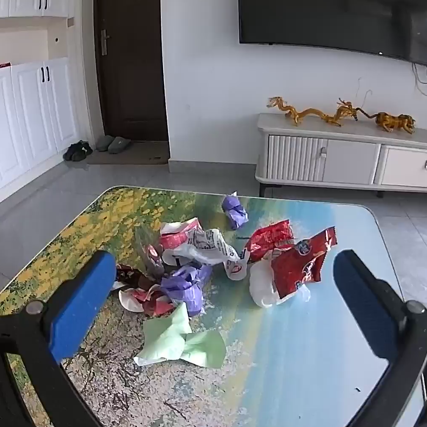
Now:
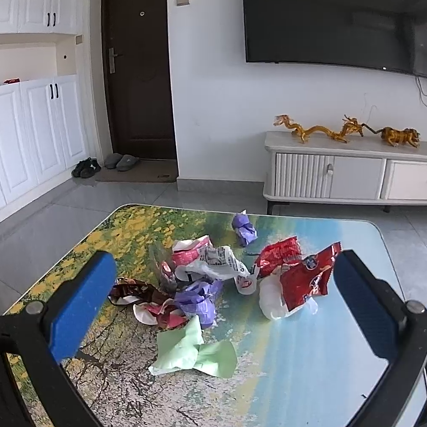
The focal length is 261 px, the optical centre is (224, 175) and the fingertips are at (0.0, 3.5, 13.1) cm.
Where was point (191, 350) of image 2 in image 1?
[177, 339]
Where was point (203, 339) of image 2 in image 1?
[191, 327]
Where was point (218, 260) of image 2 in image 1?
[206, 244]
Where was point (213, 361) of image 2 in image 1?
[201, 350]
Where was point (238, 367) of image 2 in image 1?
[227, 357]
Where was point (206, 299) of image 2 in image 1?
[194, 285]
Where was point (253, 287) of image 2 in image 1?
[243, 273]
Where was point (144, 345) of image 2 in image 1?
[130, 333]
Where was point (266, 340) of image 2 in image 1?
[257, 328]
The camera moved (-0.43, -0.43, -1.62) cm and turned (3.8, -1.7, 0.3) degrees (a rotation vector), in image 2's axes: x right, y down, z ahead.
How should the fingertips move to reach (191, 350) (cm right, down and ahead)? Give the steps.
In image 1: (177, 339)
Lens distortion: too large to triangulate
Estimated depth ≈ 22.1 cm
Right of the camera ≈ -3.4 cm
Down from the camera ≈ 17.8 cm
Offset = (right, down, depth) - fingertips = (-3.4, 17.8, 22.1) - (0.0, 3.5, 13.1) = (-3.4, 14.3, 9.0) cm
Would the fingertips close on that exact spot? no
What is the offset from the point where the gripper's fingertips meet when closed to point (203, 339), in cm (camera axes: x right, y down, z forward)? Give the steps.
In image 1: (191, 327)
Lens distortion: too large to triangulate
Estimated depth ≈ 26.8 cm
Right of the camera ≈ -2.5 cm
Down from the camera ≈ 19.7 cm
Offset = (right, down, depth) - fingertips = (-2.5, 19.7, 26.8) - (0.0, 3.5, 13.1) = (-2.5, 16.2, 13.7) cm
Would the fingertips close on that exact spot? no
